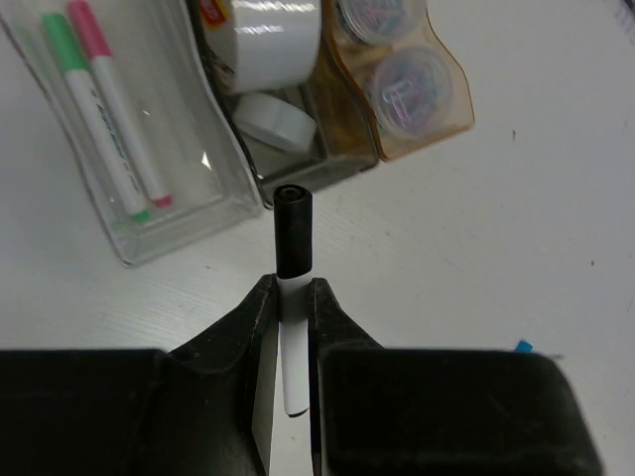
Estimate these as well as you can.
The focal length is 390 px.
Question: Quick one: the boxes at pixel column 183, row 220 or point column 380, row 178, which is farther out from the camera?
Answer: point column 380, row 178

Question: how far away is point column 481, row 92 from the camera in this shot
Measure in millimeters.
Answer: around 347 mm

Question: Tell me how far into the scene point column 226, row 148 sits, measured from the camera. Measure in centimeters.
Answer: around 24.8 cm

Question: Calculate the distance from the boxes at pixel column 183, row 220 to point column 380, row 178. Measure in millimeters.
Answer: around 160 mm

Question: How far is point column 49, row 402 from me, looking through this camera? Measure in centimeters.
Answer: around 3.2 cm

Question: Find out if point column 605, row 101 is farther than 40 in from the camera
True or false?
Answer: false

